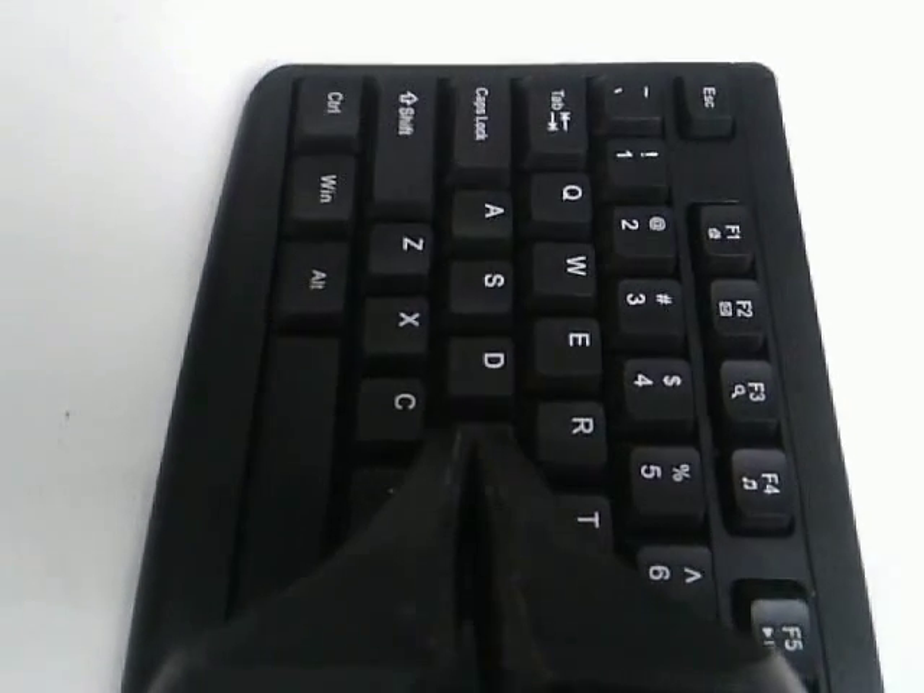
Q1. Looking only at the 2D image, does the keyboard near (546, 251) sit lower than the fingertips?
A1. No

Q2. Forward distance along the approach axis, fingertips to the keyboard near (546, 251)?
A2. 59 mm

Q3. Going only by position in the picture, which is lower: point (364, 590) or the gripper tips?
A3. Point (364, 590)

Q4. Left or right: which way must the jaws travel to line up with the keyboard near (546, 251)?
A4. Right

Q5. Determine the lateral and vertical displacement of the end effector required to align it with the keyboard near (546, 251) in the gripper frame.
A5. 19 mm right; 30 mm up

